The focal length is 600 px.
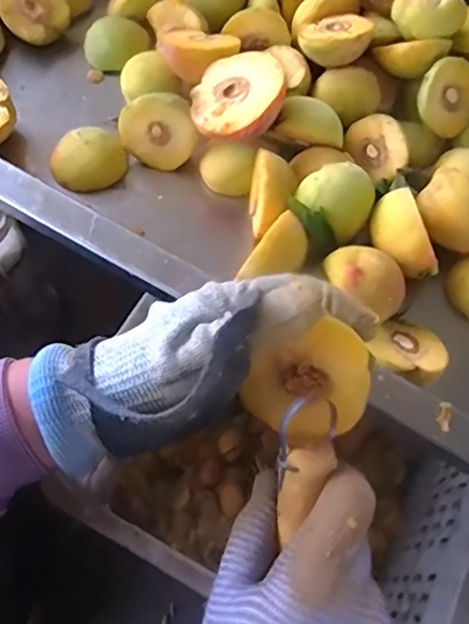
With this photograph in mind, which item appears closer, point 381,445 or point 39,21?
point 39,21

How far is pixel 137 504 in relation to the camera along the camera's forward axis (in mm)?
719

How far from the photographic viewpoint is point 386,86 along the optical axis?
0.51 metres

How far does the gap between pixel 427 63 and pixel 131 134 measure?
0.25m

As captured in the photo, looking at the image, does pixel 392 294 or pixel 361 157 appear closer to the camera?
pixel 392 294

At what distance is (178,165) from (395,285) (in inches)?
7.91

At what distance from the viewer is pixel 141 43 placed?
0.53 metres

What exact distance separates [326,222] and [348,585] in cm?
24.4

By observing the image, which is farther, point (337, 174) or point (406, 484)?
point (406, 484)

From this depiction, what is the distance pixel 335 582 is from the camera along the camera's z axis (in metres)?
0.25

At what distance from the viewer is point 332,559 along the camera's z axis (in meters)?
0.25

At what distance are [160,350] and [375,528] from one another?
56.3 cm

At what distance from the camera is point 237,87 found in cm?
44.5

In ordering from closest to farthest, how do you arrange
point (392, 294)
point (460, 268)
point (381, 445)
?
point (392, 294) < point (460, 268) < point (381, 445)

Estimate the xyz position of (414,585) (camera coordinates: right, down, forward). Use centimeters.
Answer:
(16.8, 25.6, 56.8)

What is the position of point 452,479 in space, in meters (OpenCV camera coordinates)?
(0.221, 0.170, 0.612)

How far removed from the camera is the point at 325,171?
1.389 ft

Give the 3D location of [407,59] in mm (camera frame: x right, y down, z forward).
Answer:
(140, -204, 478)

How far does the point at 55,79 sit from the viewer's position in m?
0.56

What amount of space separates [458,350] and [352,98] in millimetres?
217

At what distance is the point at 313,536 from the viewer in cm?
26.0

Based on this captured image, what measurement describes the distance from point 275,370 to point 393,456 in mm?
519

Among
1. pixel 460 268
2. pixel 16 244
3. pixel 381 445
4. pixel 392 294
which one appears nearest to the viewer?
pixel 392 294
